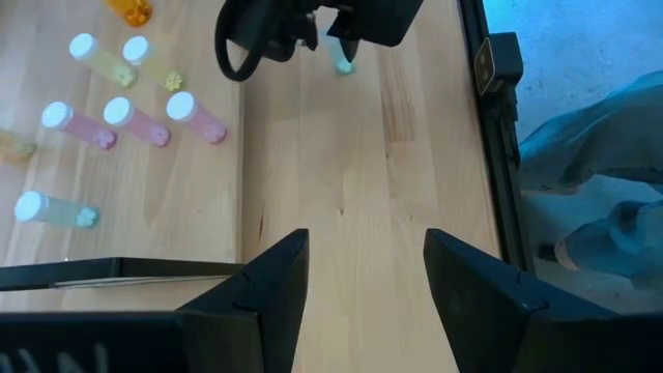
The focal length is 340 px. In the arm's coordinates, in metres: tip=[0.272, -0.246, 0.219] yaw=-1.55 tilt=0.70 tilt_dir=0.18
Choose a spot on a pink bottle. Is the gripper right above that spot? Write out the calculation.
Pink bottle: at (77, 124)
Going straight down, the gripper lands at: (378, 288)
Gap right in the picture ≈ -0.286 m
Gap up in the picture ≈ 0.152 m
Picture right, in the arm's axes = (cos(yaw), sin(yaw)) = (cos(-1.55), sin(-1.55)) = (0.021, -1.000)
Picture up, in the arm's axes = (-sin(yaw), cos(yaw)) = (1.000, 0.021)
Move = gap right * picture right + gap up * picture up = -0.286 * (0.021, -1.000) + 0.152 * (1.000, 0.021) = (0.146, 0.289) m
Goal = tip + move = (0.272, -0.246) + (0.146, 0.289) = (0.418, 0.043) m
Length of the move = sqrt(0.146^2 + 0.289^2) = 0.324 m
Lined up (within 0.02 m)? 0.324 >= 0.02, so no
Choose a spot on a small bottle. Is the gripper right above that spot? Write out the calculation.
Small bottle: at (116, 70)
Going straight down, the gripper lands at: (378, 288)
Gap right in the picture ≈ -0.280 m
Gap up in the picture ≈ 0.233 m
Picture right, in the arm's axes = (cos(yaw), sin(yaw)) = (cos(-1.55), sin(-1.55)) = (0.021, -1.000)
Picture up, in the arm's axes = (-sin(yaw), cos(yaw)) = (1.000, 0.021)
Move = gap right * picture right + gap up * picture up = -0.280 * (0.021, -1.000) + 0.233 * (1.000, 0.021) = (0.227, 0.285) m
Goal = tip + move = (0.272, -0.246) + (0.227, 0.285) = (0.499, 0.039) m
Length of the move = sqrt(0.227^2 + 0.285^2) = 0.364 m
Lined up (within 0.02 m)? 0.364 >= 0.02, so no
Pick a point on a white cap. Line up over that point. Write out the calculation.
White cap: at (118, 112)
Going straight down, the gripper lands at: (378, 288)
Gap right in the picture ≈ -0.225 m
Gap up in the picture ≈ 0.149 m
Picture right, in the arm's axes = (cos(yaw), sin(yaw)) = (cos(-1.55), sin(-1.55)) = (0.021, -1.000)
Picture up, in the arm's axes = (-sin(yaw), cos(yaw)) = (1.000, 0.021)
Move = gap right * picture right + gap up * picture up = -0.225 * (0.021, -1.000) + 0.149 * (1.000, 0.021) = (0.144, 0.228) m
Goal = tip + move = (0.272, -0.246) + (0.144, 0.228) = (0.416, -0.018) m
Length of the move = sqrt(0.144^2 + 0.228^2) = 0.270 m
Lined up to begin with (within 0.02 m)? 0.270 >= 0.02, so no
